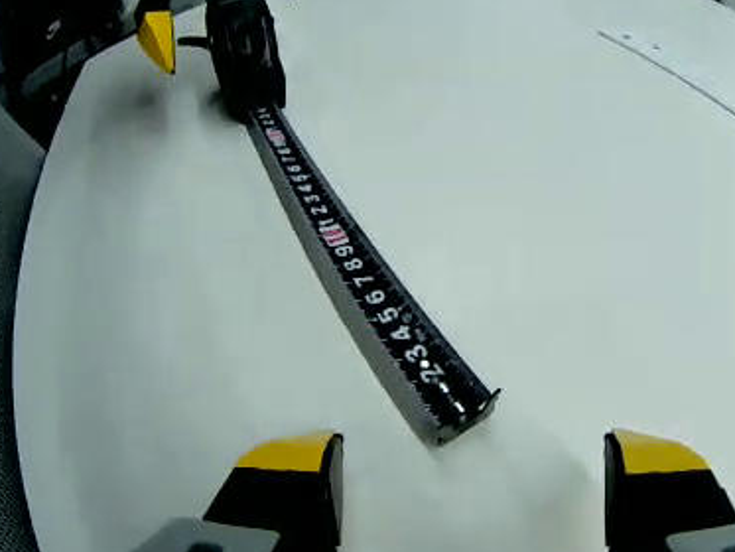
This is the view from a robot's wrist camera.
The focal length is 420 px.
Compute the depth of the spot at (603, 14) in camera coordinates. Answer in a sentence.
The estimated depth of the spot at (603, 14) from the camera is 399 mm.

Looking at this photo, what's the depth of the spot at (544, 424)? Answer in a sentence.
From the look of it, the spot at (544, 424) is 141 mm from the camera.

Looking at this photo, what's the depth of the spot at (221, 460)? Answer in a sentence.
In this image, the depth of the spot at (221, 460) is roughly 148 mm.

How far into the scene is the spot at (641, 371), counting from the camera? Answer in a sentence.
The spot at (641, 371) has a depth from the camera of 146 mm.

